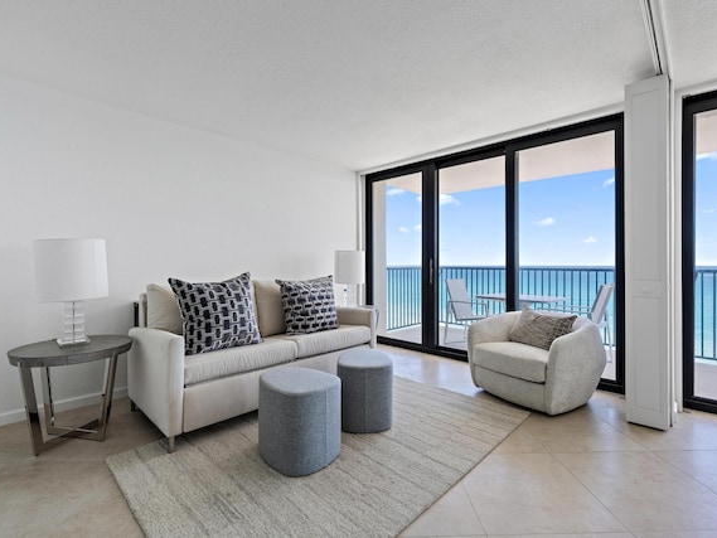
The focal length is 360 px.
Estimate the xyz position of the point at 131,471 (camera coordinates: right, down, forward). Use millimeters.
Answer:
(-1188, 1068, 1915)

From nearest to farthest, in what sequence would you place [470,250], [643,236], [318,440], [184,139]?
[318,440], [643,236], [184,139], [470,250]

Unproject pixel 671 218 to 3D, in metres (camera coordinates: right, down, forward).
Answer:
(2.14, -0.34, 2.35)

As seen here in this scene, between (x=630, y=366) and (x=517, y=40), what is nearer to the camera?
(x=517, y=40)

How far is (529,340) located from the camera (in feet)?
9.67

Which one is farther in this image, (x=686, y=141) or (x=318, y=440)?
(x=686, y=141)

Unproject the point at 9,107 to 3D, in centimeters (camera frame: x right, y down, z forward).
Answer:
(-241, -112, 255)

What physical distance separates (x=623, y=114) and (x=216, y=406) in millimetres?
3824

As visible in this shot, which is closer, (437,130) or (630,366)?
(630,366)

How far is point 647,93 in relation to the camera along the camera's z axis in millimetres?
2347

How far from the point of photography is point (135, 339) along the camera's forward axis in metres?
2.56

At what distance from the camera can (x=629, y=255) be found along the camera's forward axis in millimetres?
2460

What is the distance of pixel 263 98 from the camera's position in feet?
9.17

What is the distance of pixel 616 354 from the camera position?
299cm

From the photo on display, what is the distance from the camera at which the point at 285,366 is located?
2.77 m

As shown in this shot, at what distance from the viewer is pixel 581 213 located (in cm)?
454

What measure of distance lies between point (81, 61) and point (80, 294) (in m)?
1.46

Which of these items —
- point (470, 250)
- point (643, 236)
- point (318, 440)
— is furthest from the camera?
point (470, 250)

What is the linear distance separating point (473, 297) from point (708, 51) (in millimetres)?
3552

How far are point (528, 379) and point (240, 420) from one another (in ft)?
7.00

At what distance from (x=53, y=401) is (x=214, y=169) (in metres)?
2.31

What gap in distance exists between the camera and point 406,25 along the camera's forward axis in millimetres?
1889

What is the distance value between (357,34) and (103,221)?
2434mm
